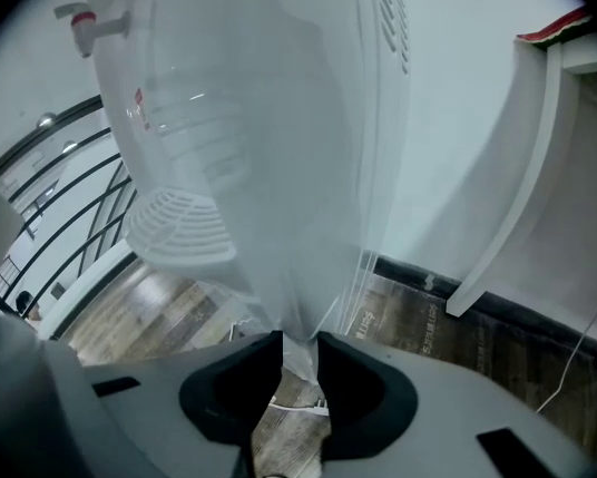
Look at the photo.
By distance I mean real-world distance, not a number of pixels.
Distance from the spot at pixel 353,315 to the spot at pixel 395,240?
0.265m
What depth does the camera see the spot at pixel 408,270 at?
0.495m
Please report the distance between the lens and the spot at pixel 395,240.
0.474m
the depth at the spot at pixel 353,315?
0.460m
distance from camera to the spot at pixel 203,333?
0.467m
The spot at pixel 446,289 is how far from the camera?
0.435m
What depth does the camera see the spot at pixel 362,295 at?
0.512m
